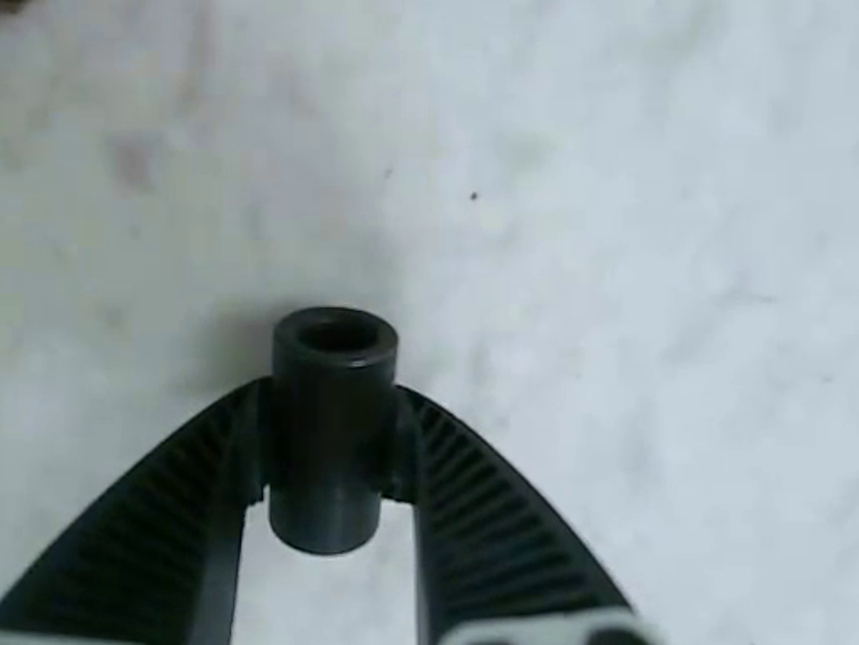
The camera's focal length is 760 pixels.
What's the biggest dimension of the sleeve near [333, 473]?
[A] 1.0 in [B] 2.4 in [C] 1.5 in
[C] 1.5 in
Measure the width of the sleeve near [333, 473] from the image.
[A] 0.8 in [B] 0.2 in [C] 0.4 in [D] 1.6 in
[A] 0.8 in
